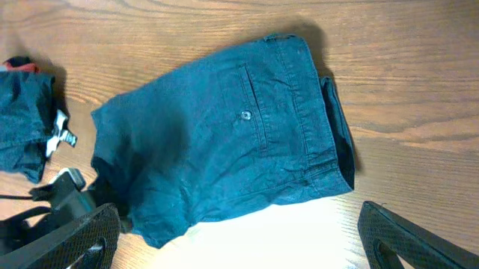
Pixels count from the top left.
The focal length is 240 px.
the navy fabric at <223, 141> distance from fingertips: 29.8 centimeters
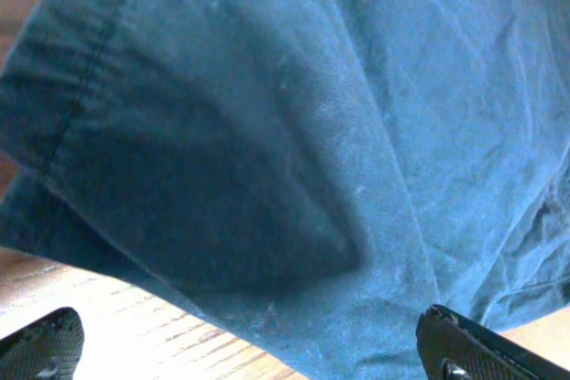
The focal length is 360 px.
the navy fabric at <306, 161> distance from fingertips: 7.1 centimeters
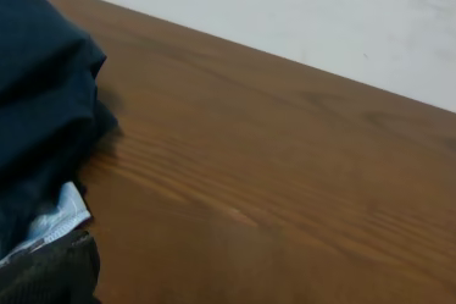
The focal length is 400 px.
the navy fabric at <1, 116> distance from fingertips: 22.9 centimeters
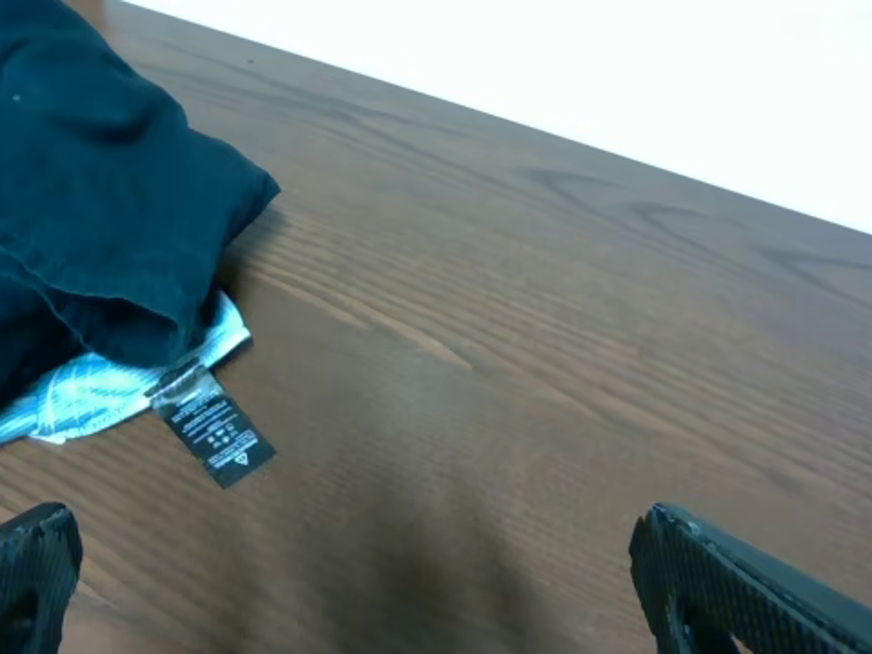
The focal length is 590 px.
the navy fabric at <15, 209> distance from fingertips: 19.8 centimeters
